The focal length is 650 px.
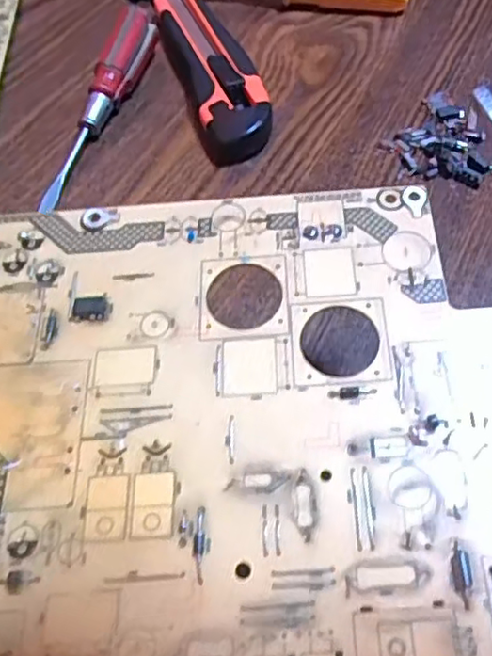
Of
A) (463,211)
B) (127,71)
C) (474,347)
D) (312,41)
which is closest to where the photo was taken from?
(474,347)

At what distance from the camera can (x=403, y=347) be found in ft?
0.633

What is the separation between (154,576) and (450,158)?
0.260m

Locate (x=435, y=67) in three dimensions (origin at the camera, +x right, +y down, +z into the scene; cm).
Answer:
(11.6, -16.0, 37.9)

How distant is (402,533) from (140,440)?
0.076 metres

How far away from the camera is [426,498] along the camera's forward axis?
0.567 ft

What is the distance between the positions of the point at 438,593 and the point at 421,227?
0.112 meters

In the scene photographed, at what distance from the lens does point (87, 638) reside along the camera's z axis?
0.167m

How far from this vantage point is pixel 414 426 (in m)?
0.181

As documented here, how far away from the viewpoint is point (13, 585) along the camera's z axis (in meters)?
0.175

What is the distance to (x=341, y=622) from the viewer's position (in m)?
0.162

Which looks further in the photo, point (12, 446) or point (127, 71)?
point (127, 71)

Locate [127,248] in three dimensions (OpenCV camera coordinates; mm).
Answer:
(-39, -27, 221)

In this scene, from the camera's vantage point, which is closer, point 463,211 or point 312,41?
point 463,211

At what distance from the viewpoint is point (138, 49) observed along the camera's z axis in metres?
0.369

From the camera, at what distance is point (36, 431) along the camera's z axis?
193 mm

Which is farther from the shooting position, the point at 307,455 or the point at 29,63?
the point at 29,63

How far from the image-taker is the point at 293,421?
0.187m

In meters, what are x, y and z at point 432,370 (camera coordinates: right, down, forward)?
(0.056, 0.012, 0.189)

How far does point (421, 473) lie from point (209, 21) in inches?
12.63

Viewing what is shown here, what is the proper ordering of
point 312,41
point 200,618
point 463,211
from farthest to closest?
point 312,41
point 463,211
point 200,618

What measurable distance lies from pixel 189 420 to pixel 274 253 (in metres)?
0.061

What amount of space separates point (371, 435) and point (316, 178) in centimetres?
19.3
